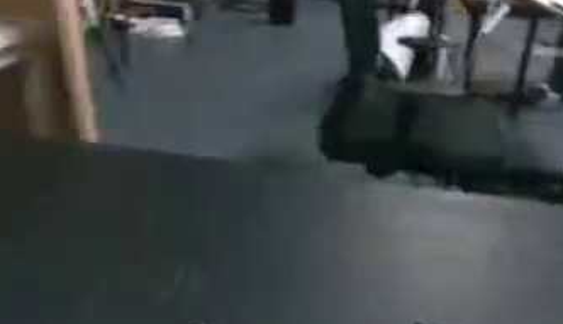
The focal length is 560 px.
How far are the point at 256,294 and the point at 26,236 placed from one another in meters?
0.204

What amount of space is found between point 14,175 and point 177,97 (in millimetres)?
2953

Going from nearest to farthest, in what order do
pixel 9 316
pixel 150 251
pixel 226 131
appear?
pixel 9 316
pixel 150 251
pixel 226 131

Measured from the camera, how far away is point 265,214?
0.499 meters

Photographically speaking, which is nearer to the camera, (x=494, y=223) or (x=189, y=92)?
(x=494, y=223)

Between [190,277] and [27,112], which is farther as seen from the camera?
[27,112]

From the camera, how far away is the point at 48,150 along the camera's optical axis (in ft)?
2.013

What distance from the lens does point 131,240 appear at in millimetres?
453

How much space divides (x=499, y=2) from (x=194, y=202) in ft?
6.051

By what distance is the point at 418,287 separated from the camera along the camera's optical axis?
1.340 feet

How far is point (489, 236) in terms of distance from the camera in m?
0.480

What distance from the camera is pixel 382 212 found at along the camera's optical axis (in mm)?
511

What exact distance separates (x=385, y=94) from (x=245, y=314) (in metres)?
1.225

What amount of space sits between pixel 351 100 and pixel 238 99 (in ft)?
6.536

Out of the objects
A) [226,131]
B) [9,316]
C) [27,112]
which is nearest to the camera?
[9,316]

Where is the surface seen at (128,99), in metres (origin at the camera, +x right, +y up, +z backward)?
(-0.932, 0.375, -3.403)

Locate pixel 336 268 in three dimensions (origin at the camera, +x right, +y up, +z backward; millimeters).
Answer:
(43, -84, -427)

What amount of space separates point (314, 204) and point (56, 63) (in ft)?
3.068

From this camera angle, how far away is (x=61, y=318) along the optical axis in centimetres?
36.4

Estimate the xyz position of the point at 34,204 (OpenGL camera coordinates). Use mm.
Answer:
(-224, -39, -500)

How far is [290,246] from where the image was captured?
0.453m

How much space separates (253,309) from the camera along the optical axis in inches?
14.91

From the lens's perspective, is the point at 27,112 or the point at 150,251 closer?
the point at 150,251
